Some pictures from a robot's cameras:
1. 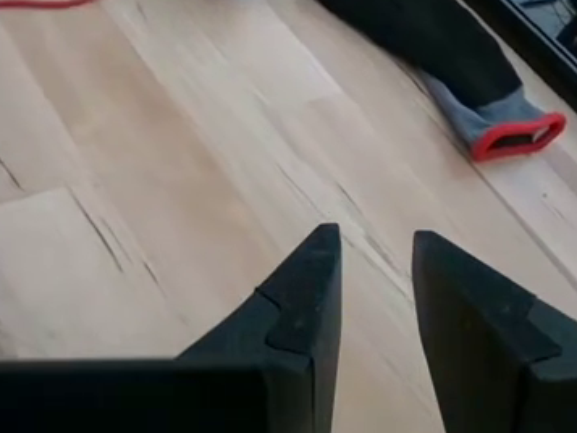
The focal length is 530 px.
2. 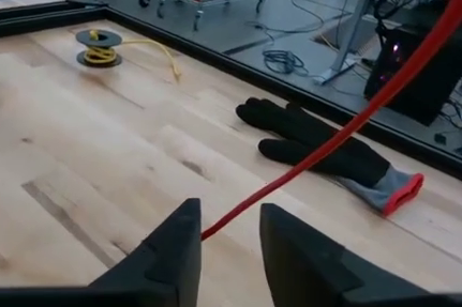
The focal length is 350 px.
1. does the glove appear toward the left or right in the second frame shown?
right
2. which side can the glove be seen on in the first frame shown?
right
